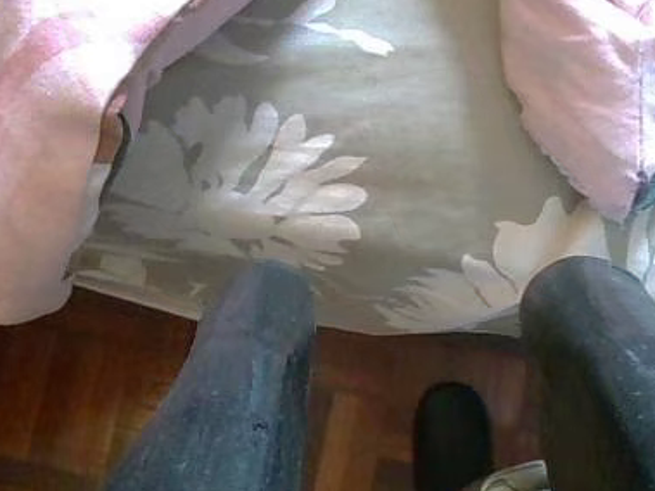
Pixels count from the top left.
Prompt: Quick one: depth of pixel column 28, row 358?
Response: 0.699 m

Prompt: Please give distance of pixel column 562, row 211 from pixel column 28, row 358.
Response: 0.598 m

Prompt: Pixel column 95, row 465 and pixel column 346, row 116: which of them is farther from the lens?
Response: pixel column 95, row 465

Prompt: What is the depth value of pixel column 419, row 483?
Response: 0.629 m

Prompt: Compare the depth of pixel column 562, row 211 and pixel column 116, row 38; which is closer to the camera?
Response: pixel column 116, row 38

